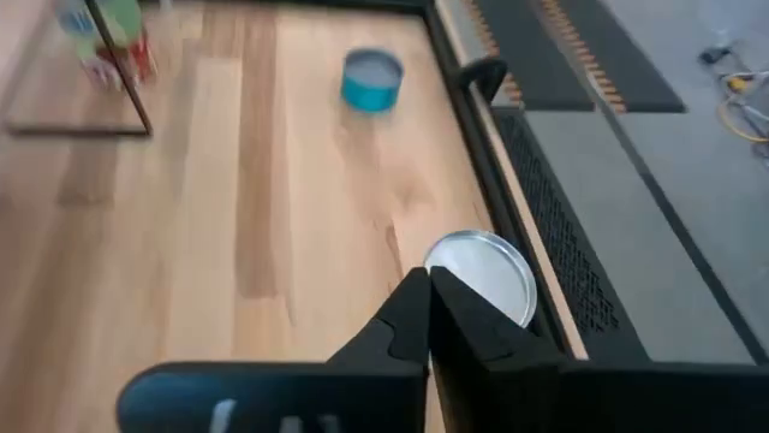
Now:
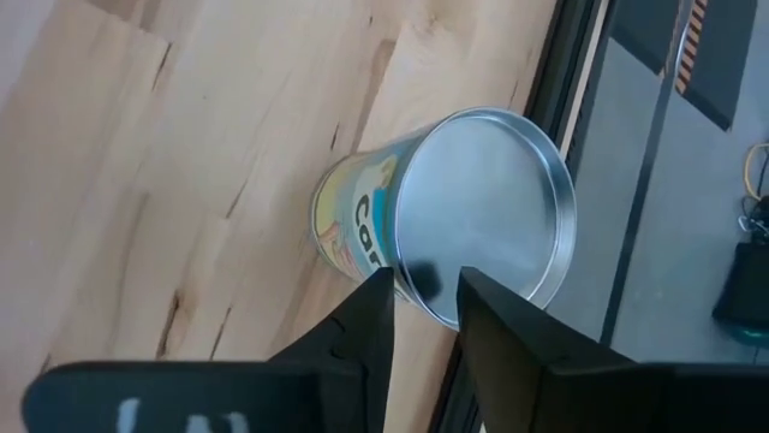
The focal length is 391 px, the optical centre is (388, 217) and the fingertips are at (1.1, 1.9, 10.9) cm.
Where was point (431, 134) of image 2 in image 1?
[430, 254]
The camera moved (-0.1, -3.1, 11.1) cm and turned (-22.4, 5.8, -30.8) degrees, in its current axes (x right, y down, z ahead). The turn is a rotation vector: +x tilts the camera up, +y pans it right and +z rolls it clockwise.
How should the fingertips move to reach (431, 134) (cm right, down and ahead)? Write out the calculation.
In image 1: (430, 254)
Lens distortion: small, but there's too little parallax to triangulate reliably
Estimated depth ≈ 10.8 cm
Right of the camera = (x − centre x) × depth / focal length = (431 − 388) × 10.8 / 391 = 1.2 cm
Down from the camera = (y − centre y) × depth / focal length = (134 − 217) × 10.8 / 391 = -2.3 cm
From the fingertips = (right, down, depth) − fingertips = (1.2, -2.3, 10.8) − (1.1, 1.9, 10.9) = (0.1, -4.2, -0.1) cm
Between the fingers? no
